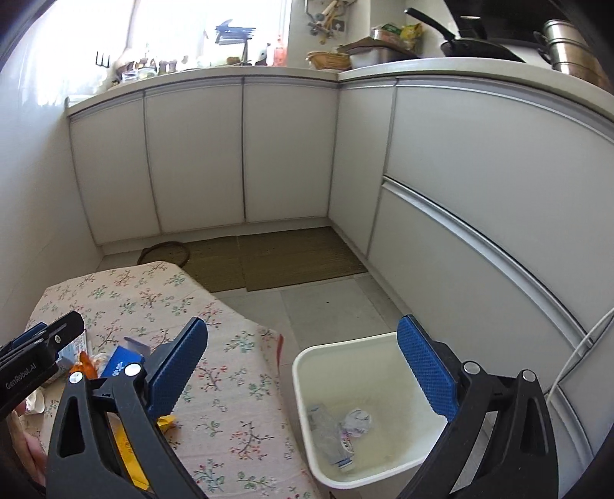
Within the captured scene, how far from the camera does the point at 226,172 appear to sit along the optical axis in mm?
892

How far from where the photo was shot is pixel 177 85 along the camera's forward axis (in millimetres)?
625

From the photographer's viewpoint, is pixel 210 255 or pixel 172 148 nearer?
pixel 172 148

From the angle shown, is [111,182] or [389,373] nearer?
[389,373]

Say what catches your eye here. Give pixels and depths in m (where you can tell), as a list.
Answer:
- white cable (583, 341)
- crumpled wrapper (357, 420): 0.387 m
- crushed clear bottle (330, 434)
- white bin (346, 346): 0.353 m

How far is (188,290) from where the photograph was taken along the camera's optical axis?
1.383 feet

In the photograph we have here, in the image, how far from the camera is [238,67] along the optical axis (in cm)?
65.3

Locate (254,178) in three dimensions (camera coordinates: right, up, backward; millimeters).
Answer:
(-200, 315, -941)

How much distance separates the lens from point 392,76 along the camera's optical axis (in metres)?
0.517

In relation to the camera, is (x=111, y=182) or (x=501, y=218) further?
(x=111, y=182)

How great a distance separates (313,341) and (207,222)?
68.3 centimetres

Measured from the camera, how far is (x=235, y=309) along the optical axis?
732 mm

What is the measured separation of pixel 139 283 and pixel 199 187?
1.919 ft

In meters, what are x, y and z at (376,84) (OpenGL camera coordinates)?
(0.240, 0.547, -0.595)

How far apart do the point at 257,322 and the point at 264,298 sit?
0.355 ft

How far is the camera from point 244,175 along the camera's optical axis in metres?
0.924

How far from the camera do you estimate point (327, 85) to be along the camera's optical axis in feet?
2.603

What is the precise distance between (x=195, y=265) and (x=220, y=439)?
2.625 feet
